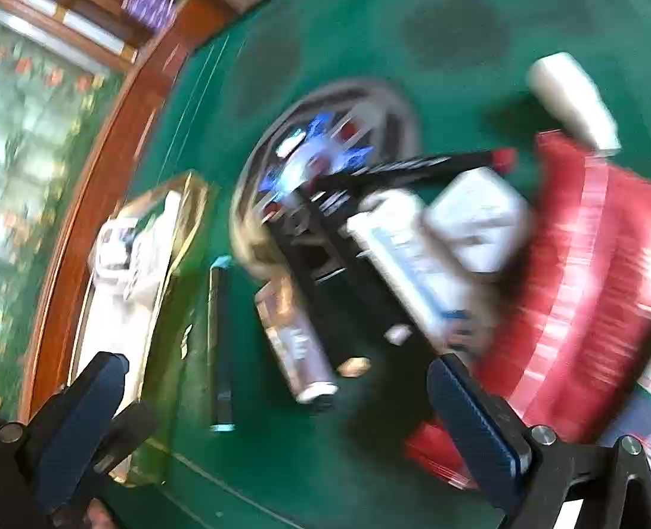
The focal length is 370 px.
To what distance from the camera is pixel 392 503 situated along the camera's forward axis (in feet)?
0.559

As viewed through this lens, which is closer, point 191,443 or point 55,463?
point 55,463

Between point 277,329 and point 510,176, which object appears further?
point 277,329

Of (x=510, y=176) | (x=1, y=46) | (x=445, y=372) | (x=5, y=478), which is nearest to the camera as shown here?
(x=5, y=478)

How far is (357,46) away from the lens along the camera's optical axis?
319 mm

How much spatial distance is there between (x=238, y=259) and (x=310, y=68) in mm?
218

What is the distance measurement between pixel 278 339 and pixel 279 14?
48.5 centimetres

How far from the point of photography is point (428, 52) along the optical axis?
26.1cm

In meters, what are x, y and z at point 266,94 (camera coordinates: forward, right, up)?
(0.390, -0.064, 0.197)

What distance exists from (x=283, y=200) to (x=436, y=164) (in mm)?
140

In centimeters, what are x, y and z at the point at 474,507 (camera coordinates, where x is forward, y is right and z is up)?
(14.5, 8.0, -12.2)

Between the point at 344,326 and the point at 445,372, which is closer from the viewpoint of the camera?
the point at 445,372

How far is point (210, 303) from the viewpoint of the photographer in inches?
12.26

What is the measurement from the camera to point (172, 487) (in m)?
0.270

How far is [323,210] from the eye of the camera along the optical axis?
0.254 metres

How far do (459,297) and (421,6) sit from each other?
28.4cm

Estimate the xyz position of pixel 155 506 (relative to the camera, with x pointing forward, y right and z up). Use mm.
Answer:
(274, -156, -242)

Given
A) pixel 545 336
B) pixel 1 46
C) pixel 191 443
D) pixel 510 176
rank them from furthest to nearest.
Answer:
1. pixel 1 46
2. pixel 191 443
3. pixel 510 176
4. pixel 545 336

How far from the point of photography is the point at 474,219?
17.6 cm

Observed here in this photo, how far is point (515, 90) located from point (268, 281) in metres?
0.231

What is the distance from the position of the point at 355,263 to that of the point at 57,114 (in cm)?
136.6

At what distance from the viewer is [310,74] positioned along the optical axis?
35.0cm

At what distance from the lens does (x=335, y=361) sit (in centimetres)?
20.7
